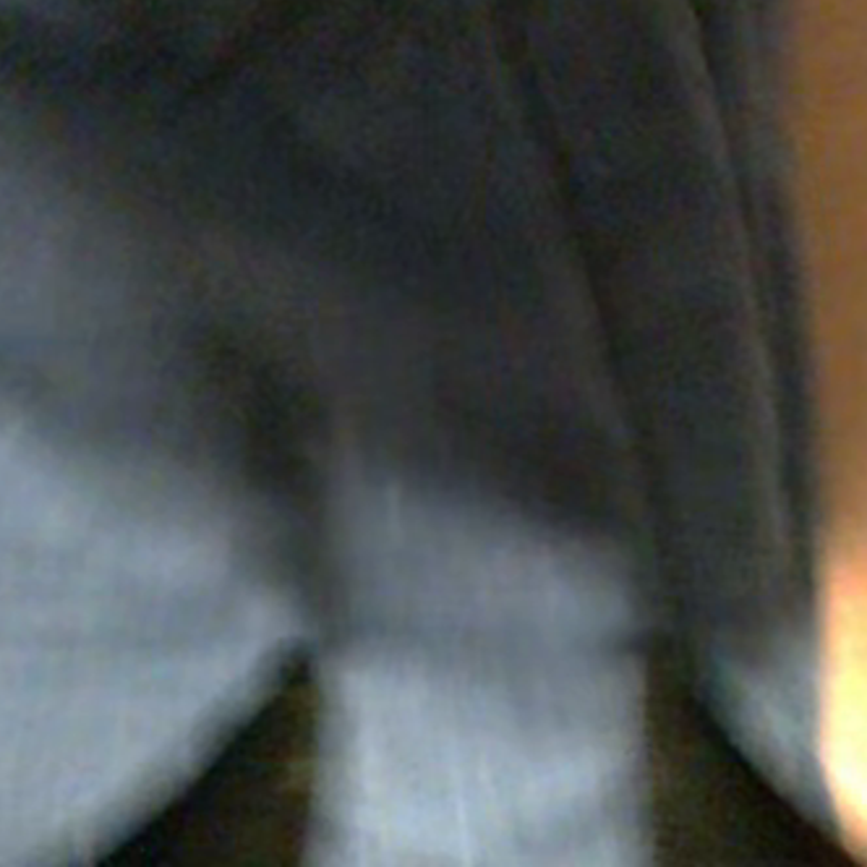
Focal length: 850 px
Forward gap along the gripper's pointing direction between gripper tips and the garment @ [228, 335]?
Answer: 1.6 cm
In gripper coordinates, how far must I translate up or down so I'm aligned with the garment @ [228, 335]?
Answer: Up by 3.8 cm
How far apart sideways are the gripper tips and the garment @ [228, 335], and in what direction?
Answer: Left by 2.7 cm
